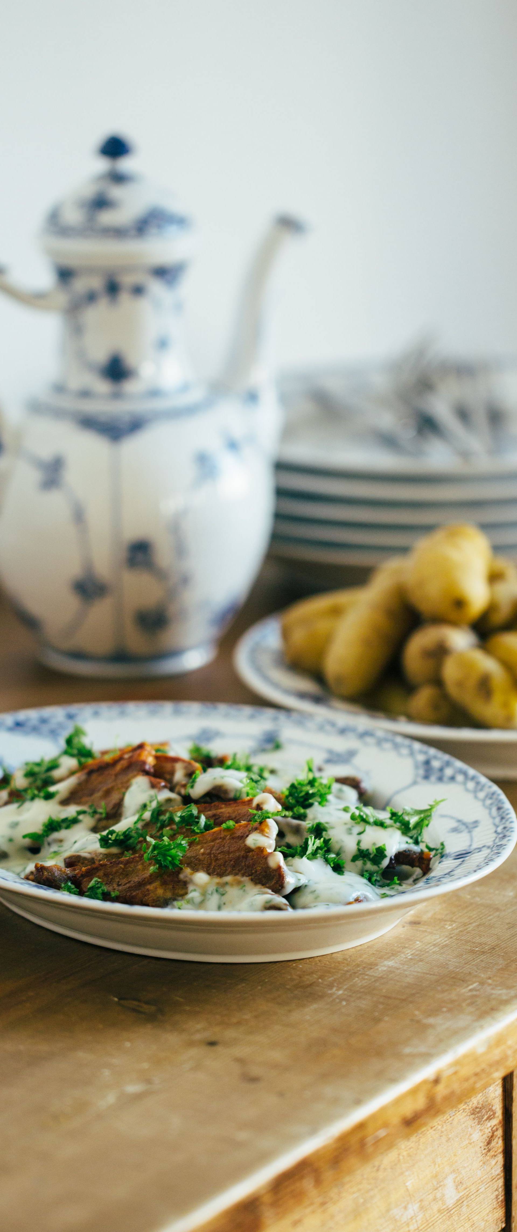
estimated width of the coffee pot lid: 0.089 meters
the braised meat slice at [173, 881] max extent: 0.110 meters
viewer distance to the coffee pot lid: 1.111 meters
object width the yellow potato at [368, 634]: 0.039 meters
object length the yellow potato at [368, 634]: 0.085 meters
the coffee pot spout at [255, 311] distance from viewpoint: 1.238 meters
greater camera distance (the yellow potato at [368, 634], the braised meat slice at [173, 881]): the yellow potato
